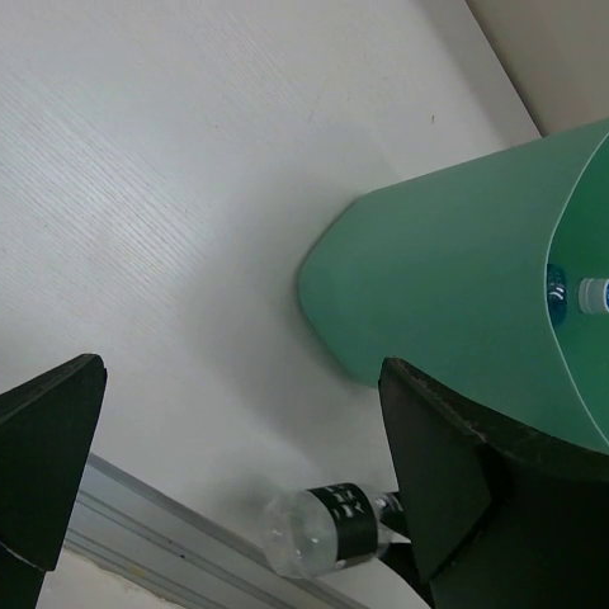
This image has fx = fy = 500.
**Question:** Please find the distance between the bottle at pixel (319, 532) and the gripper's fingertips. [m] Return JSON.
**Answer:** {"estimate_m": 0.263}

